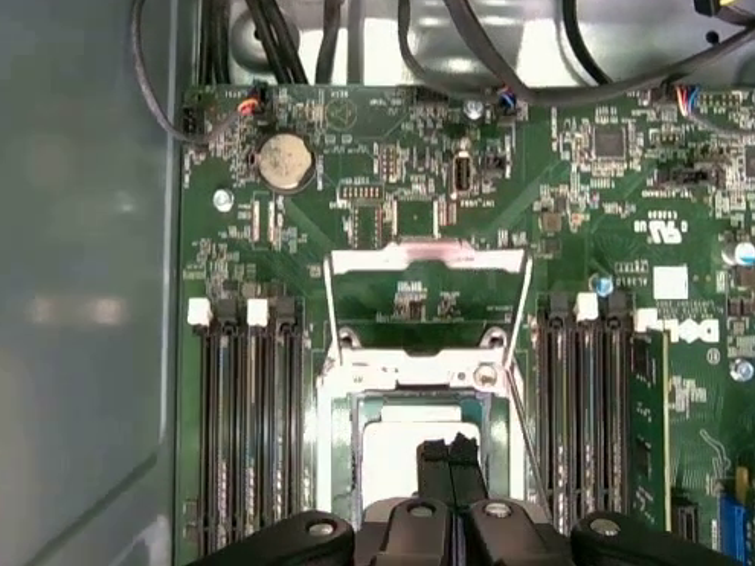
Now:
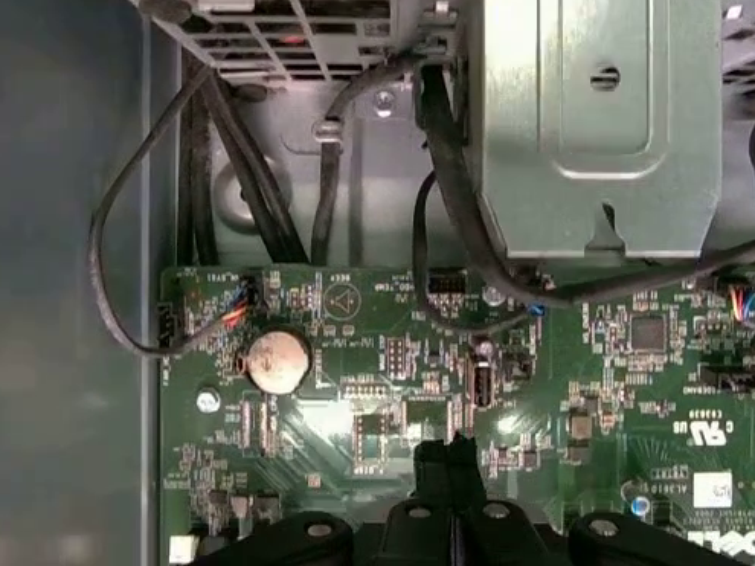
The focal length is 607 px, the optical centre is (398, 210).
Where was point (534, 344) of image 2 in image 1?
[509, 151]
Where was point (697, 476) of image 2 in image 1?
[657, 270]
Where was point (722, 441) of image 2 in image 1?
[677, 239]
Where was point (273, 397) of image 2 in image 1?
[280, 196]
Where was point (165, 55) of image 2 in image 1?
out of view
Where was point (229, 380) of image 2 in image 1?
[242, 182]
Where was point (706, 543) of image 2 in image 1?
[667, 331]
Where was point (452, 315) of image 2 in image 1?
[437, 125]
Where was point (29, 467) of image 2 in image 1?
[81, 160]
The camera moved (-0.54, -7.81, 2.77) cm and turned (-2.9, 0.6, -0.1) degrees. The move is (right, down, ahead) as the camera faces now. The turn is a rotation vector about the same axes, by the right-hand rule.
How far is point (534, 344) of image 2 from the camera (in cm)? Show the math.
In image 1: (509, 151)
Lens distortion: small
Corrected for the turn = (509, 151) rotated by (2.9, -0.6, 0.1) degrees = (503, 120)
Disparity in y = 120 − 344 = -224 px
Pixels from centre = 120 − 210 = -90 px
Depth = (focal length × move down − pixels from centre × move ahead) / disparity = (607 × (-7.81) − (-90) × 2.77) / (-224) = (-4740.67 − (-249.3)) / (-224) = -4491.37 / (-224) = 20.1 cm
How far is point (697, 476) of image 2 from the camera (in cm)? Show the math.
In image 1: (657, 270)
Lens distortion: small
Corrected for the turn = (657, 270) rotated by (2.9, -0.6, 0.1) degrees = (648, 239)
Disparity in y = 239 − 476 = -237 px
Pixels from centre = 239 − 210 = 29 px
Depth = (focal length × move down − pixels from centre × move ahead) / disparity = (607 × (-7.81) − 29 × 2.77) / (-237) = (-4740.67 − 80.33) / (-237) = -4821 / (-237) = 20.3 cm
